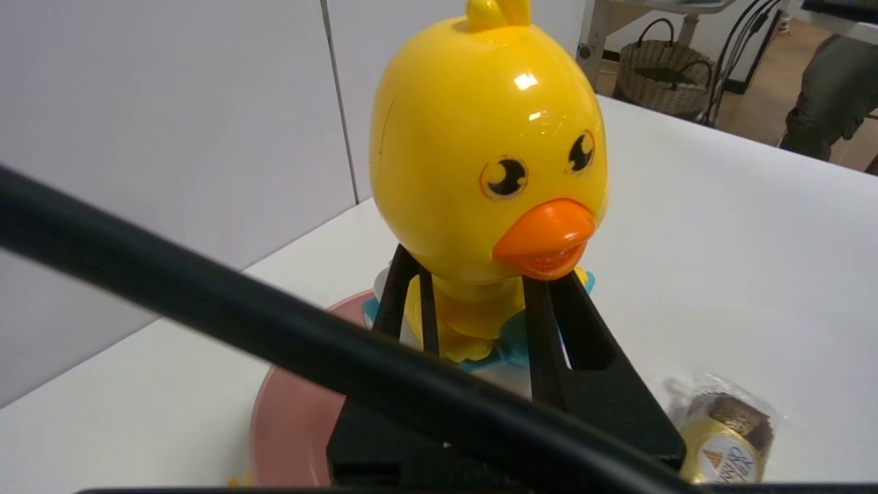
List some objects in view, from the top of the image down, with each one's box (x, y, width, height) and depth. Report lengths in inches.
wicker basket: [613, 19, 101, 101]; 73.1 in
pink plate: [250, 291, 122, 196]; 8.5 in
gold wrapped chocolate: [680, 376, 96, 108]; 8.8 in

